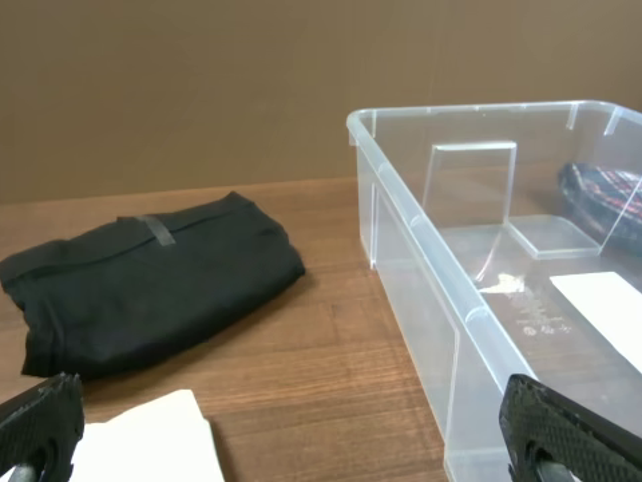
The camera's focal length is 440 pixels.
Taking depth into account, what's the distance between the container at pixel x=512, y=189 and the black garment at pixel x=126, y=295?
~16.4 inches
How far into the scene is the black garment at pixel x=126, y=295, counting from the camera?
13.6 inches.
the black garment at pixel x=126, y=295 how wide
Approximately 8.7 inches.
